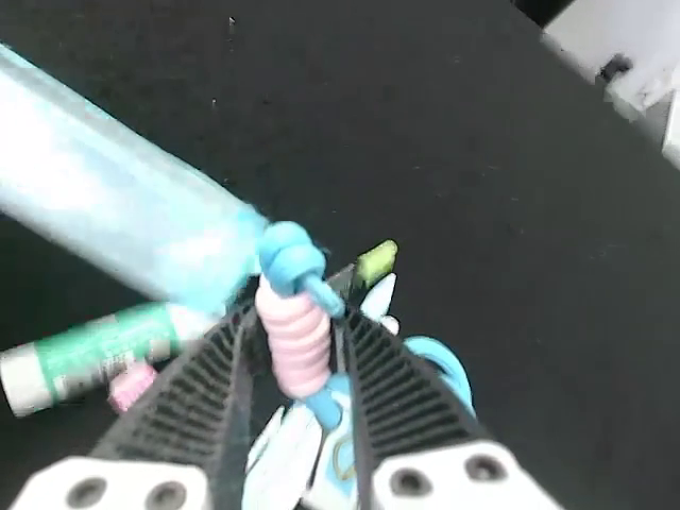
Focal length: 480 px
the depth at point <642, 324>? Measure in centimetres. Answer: About 32 centimetres.
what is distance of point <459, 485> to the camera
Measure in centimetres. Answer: About 7 centimetres.
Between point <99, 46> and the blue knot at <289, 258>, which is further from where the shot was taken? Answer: Point <99, 46>.
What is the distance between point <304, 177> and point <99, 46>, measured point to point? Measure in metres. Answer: About 0.13 metres.
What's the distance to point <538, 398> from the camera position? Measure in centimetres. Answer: About 27 centimetres.
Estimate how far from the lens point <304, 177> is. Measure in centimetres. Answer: About 27 centimetres.
